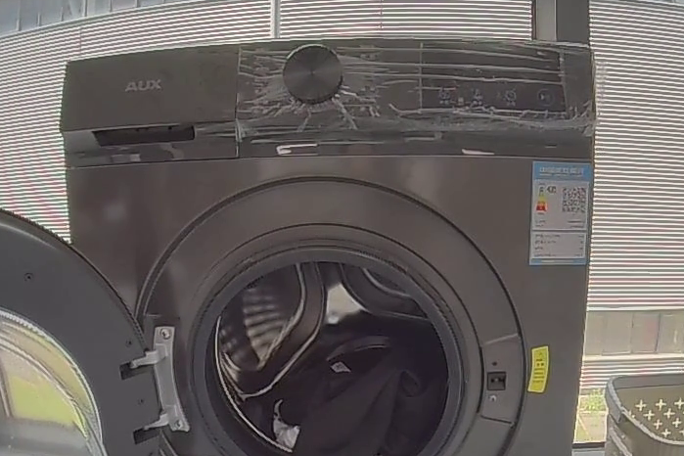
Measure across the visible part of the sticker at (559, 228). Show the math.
Physical size ≈ 10.8 cm
Edges: (558, 264), (563, 163)
Apparent size = √((563 − 558)² + (264 − 163)²) = 101 px
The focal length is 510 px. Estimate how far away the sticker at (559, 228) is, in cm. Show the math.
Distance from the camera = focal length × physical size ÷ apparent size = 510 × 10.8 ÷ 101 = 54.5 cm
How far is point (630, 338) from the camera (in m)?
1.093
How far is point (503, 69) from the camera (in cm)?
49.4
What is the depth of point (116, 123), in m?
0.481
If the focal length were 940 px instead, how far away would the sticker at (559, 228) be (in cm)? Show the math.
Distance from the camera = focal length × physical size ÷ apparent size = 940 × 10.8 ÷ 101 = 100.5 cm
